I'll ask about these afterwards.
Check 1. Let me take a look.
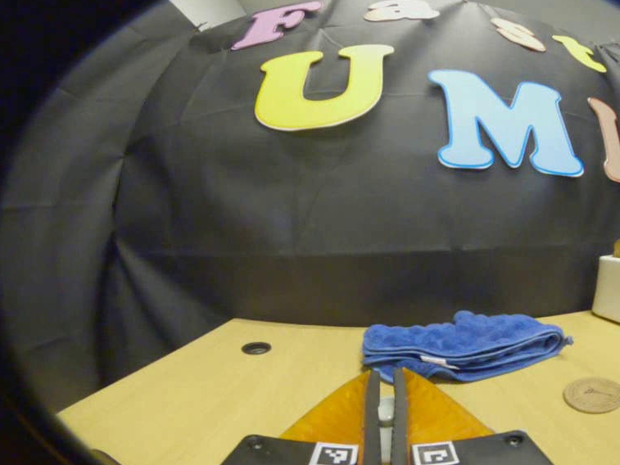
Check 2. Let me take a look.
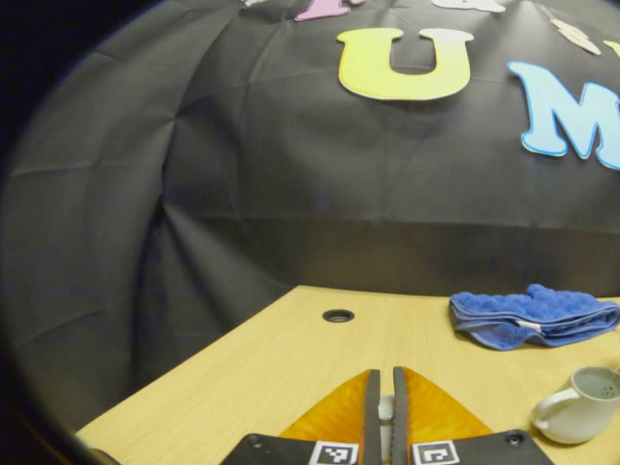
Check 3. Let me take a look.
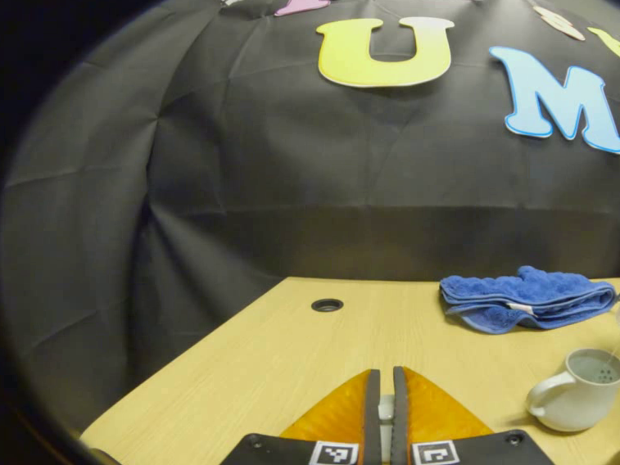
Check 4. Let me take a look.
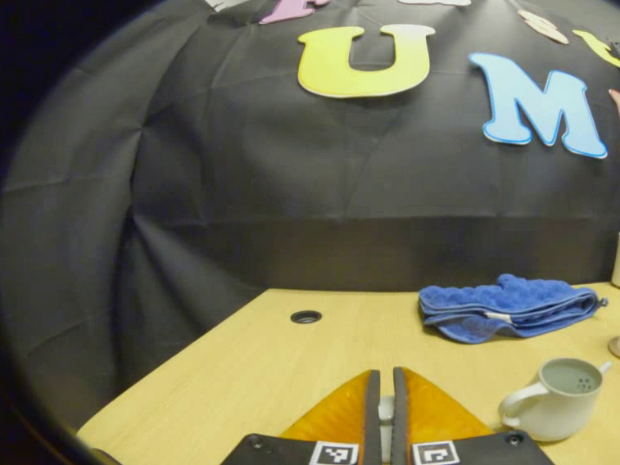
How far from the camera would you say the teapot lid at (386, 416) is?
About 80 mm.
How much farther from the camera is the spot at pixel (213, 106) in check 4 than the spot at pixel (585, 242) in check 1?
241 mm.
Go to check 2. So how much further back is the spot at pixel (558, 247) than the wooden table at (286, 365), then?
About 95 mm.
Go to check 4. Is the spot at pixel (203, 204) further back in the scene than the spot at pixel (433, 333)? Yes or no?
Yes.
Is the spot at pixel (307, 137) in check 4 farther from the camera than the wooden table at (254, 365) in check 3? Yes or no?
Yes.
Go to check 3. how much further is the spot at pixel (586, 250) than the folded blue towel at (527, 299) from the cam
About 59 mm.
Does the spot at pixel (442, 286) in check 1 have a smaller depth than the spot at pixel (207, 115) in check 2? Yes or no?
Yes.
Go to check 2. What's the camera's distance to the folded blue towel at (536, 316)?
About 287 mm.
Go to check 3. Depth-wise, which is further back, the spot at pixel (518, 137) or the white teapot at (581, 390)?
The spot at pixel (518, 137).
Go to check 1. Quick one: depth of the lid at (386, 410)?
About 73 mm.
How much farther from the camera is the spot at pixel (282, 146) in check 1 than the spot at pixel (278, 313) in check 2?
102 mm.
